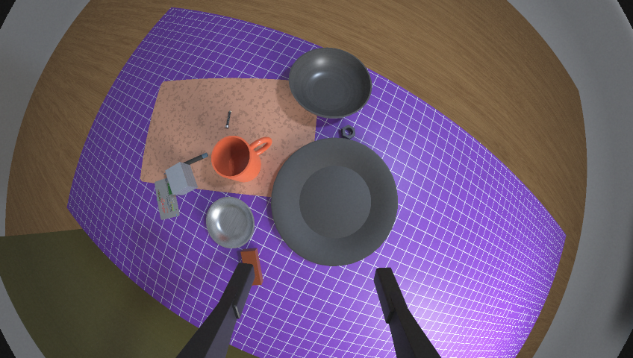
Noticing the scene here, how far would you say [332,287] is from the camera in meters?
0.41

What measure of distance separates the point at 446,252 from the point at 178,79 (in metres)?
0.77

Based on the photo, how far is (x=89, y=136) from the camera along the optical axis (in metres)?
0.38

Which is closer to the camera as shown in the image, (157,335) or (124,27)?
(157,335)

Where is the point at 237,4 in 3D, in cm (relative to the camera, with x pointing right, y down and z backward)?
(-66.6, -145.9, -132.8)

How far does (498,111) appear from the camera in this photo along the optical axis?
1450 millimetres

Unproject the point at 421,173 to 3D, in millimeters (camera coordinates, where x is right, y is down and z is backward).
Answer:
(232, -12, -444)

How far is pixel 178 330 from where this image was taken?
403mm

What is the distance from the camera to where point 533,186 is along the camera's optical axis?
56.46 inches

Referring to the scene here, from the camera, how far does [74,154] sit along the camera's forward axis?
3.585ft

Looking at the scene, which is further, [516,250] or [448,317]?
[516,250]

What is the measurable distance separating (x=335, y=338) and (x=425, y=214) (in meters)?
0.34

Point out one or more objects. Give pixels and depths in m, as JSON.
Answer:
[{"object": "mug", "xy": [237, 157], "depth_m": 0.409}, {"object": "bolt", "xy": [228, 120], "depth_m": 0.411}, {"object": "block", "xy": [253, 259], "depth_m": 0.377}, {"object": "nut", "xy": [350, 129], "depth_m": 0.431}, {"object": "bowl", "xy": [230, 222], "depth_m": 0.399}, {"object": "plate", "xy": [334, 201], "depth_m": 0.417}]

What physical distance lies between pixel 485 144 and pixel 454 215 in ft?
4.82

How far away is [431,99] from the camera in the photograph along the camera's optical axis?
4.521 ft

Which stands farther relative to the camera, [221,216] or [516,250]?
[516,250]

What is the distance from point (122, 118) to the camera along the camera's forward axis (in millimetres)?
396

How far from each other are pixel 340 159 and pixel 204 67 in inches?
15.26
